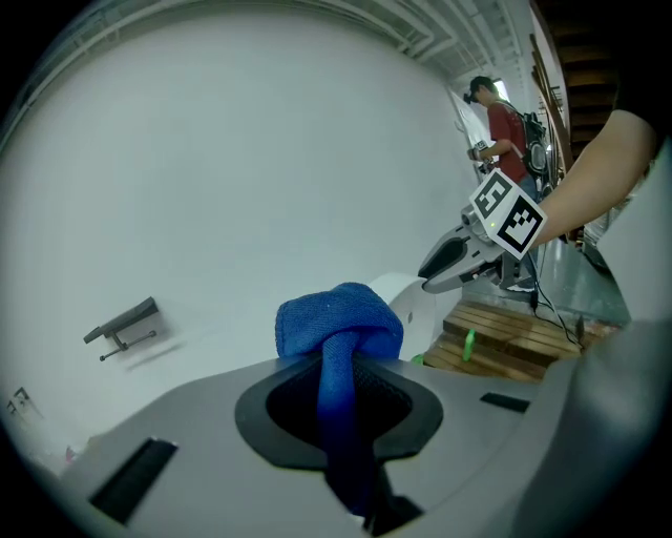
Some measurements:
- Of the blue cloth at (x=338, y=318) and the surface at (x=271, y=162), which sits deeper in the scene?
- The surface at (x=271, y=162).
